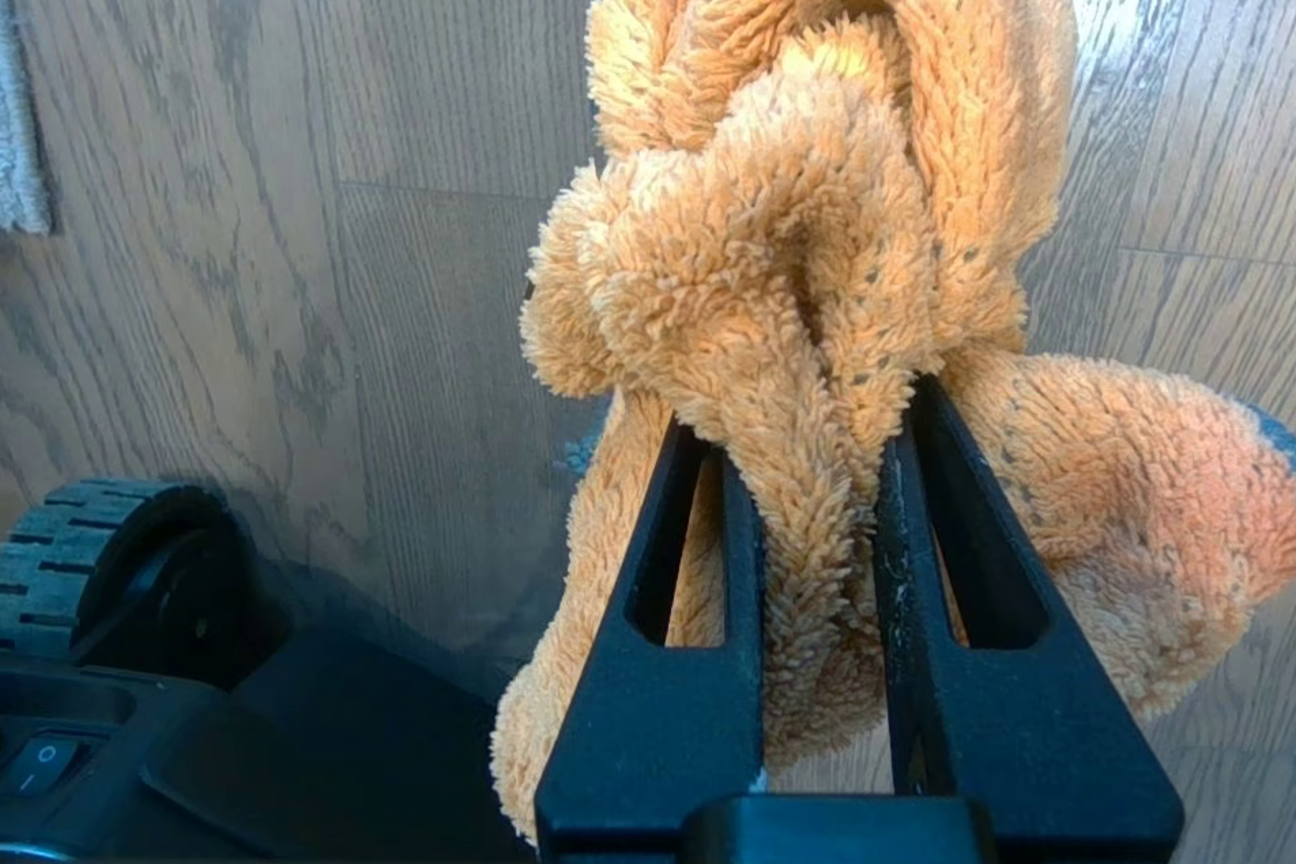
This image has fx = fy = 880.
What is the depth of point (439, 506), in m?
0.506
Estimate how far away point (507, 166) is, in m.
0.421
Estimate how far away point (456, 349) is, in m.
0.463
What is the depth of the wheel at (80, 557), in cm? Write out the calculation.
Real span ≈ 5.9 cm
Edge pixels: (39, 506), (116, 602)
Apparent span = sqrt((116 - 39)^2 + (602 - 506)^2) = 123 px
Depth = focal length * real span / apparent span = 880 * 5.9 / 123 = 42.2 cm
